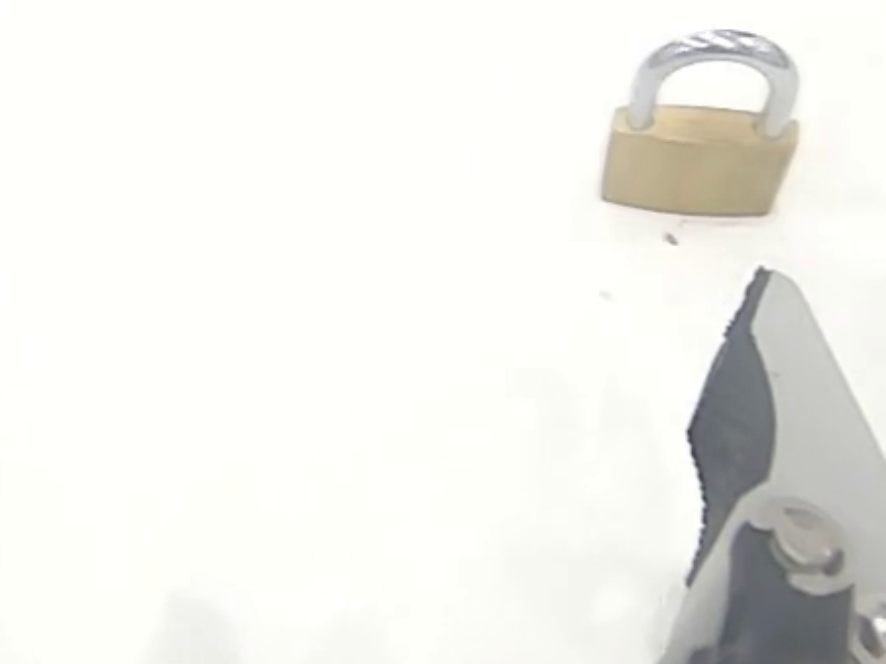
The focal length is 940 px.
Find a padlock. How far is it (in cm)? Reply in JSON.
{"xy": [674, 158], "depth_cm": 24.1}
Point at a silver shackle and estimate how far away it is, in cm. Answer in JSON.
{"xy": [692, 50], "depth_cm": 21.0}
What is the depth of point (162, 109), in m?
0.312
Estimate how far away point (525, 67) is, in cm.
29.3
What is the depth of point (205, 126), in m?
0.305
